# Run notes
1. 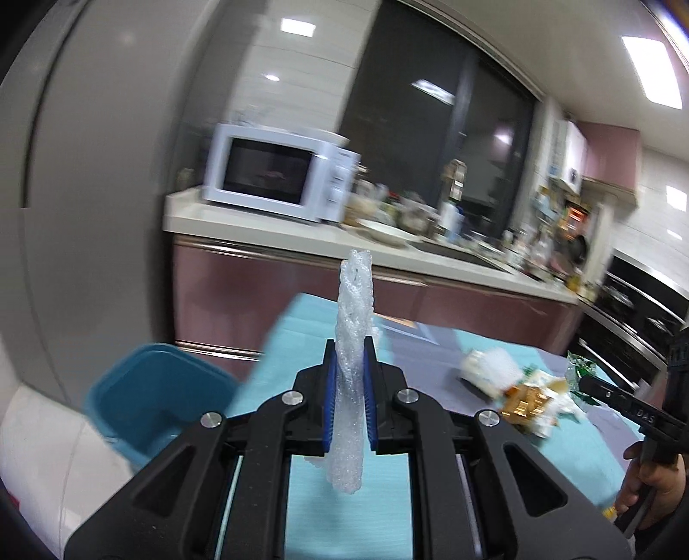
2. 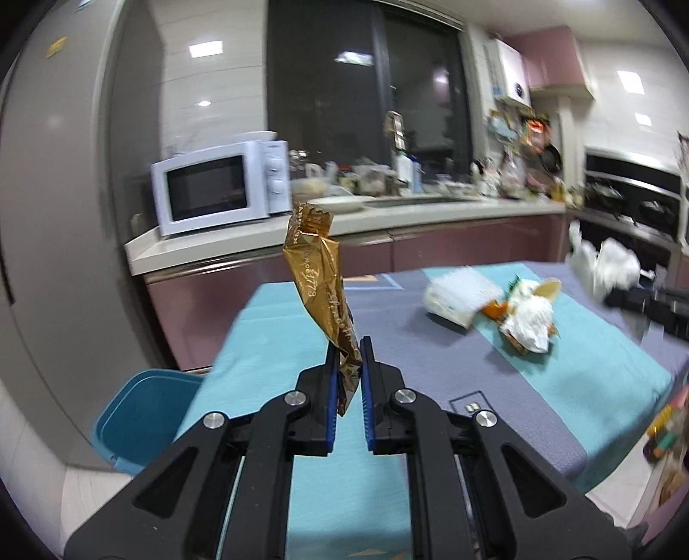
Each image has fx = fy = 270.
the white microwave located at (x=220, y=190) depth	71.6 centimetres.
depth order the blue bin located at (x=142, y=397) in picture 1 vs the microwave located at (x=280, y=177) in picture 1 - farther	The microwave.
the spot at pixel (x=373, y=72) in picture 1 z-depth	108.4 centimetres.
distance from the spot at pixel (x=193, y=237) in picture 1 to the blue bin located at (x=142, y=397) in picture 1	39.0 centimetres.
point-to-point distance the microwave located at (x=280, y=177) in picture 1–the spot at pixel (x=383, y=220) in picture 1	60.8 centimetres.
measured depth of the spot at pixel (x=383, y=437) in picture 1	6.3 centimetres.
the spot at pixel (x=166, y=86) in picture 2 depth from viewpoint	75.3 centimetres.
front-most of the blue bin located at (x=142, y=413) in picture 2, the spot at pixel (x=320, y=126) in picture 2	The blue bin located at (x=142, y=413) in picture 2.
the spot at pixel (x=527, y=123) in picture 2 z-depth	162.8 centimetres.
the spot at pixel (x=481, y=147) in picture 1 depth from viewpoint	148.1 centimetres.
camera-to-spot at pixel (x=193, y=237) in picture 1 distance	56.1 centimetres.
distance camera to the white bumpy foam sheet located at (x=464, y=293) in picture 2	34.8 centimetres.
